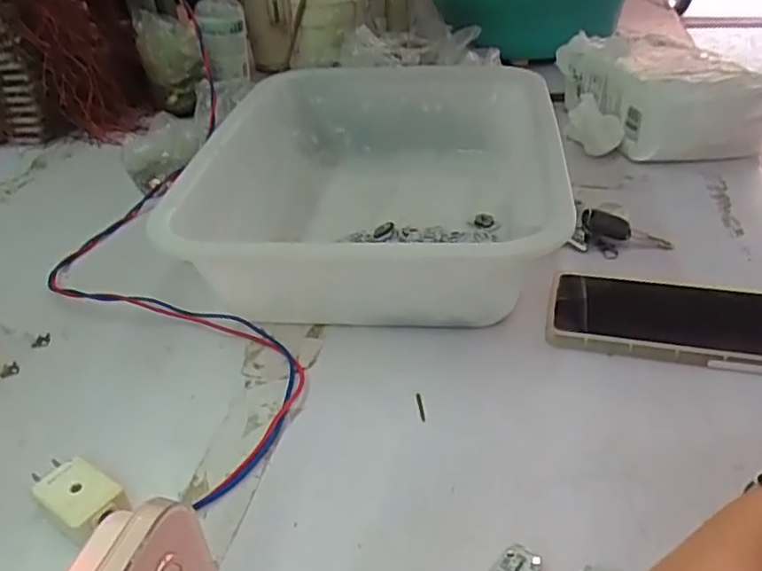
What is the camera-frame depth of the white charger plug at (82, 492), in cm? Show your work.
Edges: (52, 469), (103, 512)
Real span across the view ≈ 3.8 cm
Span in pixels = √((103 − 52)² + (512 − 469)²) = 67 px
Focal length ≈ 650 px
Distance = focal length × real span ÷ span in pixels = 650 × 3.8 ÷ 67 = 36.9 cm
